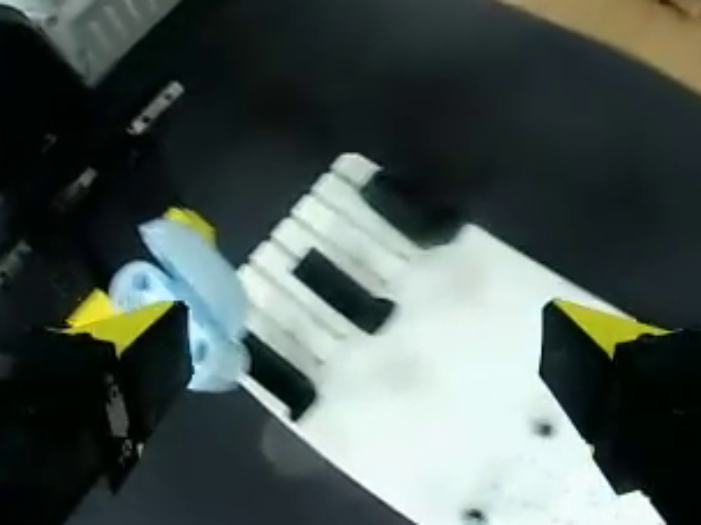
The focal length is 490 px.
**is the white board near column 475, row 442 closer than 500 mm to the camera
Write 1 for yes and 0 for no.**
1

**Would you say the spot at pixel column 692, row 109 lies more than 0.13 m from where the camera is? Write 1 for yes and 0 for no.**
1

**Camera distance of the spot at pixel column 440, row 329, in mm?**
271 mm

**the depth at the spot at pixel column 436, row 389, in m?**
0.26 m

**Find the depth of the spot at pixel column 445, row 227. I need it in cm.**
26 cm

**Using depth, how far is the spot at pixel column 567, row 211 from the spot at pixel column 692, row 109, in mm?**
137 mm

